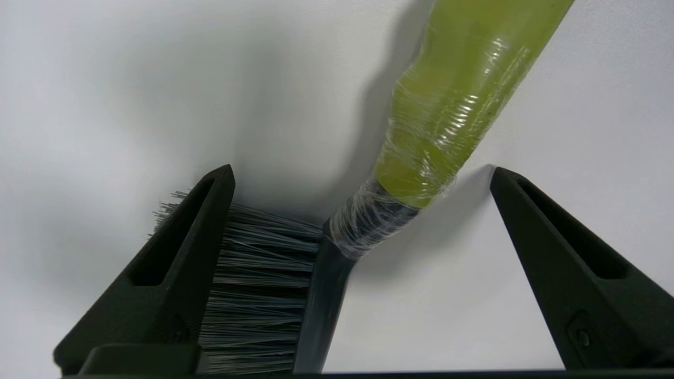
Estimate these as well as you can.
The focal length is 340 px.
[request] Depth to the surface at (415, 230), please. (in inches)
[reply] Around 6 inches.
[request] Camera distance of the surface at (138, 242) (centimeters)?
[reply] Around 17 centimeters.
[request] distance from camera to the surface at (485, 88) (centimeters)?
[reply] Around 8 centimeters.
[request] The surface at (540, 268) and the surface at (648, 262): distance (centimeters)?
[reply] Around 9 centimeters.
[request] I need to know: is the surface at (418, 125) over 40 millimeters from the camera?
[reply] Yes.
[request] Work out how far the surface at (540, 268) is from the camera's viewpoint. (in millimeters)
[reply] Around 93 millimeters.
